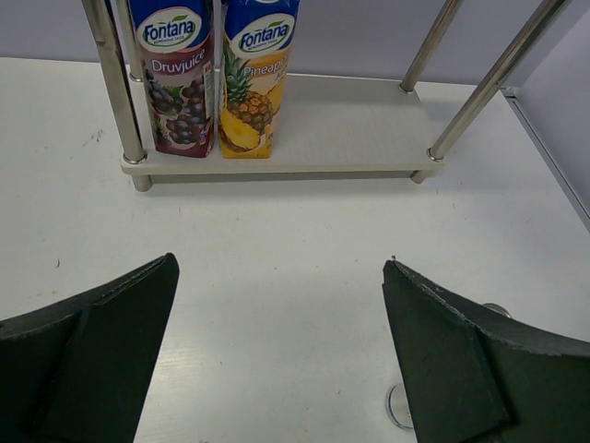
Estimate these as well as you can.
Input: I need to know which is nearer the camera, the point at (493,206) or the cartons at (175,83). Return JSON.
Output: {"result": "cartons at (175,83)"}
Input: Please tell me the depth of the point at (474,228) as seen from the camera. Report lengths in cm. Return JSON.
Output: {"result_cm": 61.5}
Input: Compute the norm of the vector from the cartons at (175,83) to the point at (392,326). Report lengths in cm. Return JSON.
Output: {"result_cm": 34.6}
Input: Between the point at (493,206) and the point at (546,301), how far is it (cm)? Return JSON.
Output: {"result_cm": 18.0}
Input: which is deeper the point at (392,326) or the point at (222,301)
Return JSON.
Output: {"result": "point at (222,301)"}
